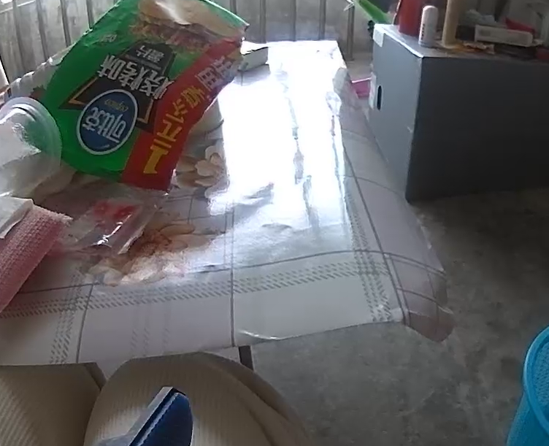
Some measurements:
Q: If you stretched a string from point column 369, row 393 straight to point column 121, row 41, how long would it be?
(a) 27.5 centimeters
(b) 18.2 centimeters
(c) 41.4 centimeters
(d) 62.3 centimeters
A: d
Q: What's the straight distance from point column 227, row 254 over to point column 35, row 343?
(a) 8.0 centimeters
(b) 14.0 centimeters
(c) 24.3 centimeters
(d) 42.2 centimeters
A: b
Q: Is it the case that point column 206, row 240 lies farther from the camera than point column 369, row 393?
(a) No
(b) Yes
A: a
Q: Point column 121, row 41 vs point column 227, row 254, which is nearer the lens?
(a) point column 227, row 254
(b) point column 121, row 41
A: a
Q: In terms of distance from the camera, by what margin does point column 336, row 344 exceed point column 223, row 385?
(a) 53.0 centimeters
(b) 103.1 centimeters
A: a
Q: Give the depth of point column 35, row 343 relative to the camera.
(a) 62.0 centimeters
(b) 39.0 centimeters
(c) 98.5 centimeters
(d) 24.5 centimeters
A: d
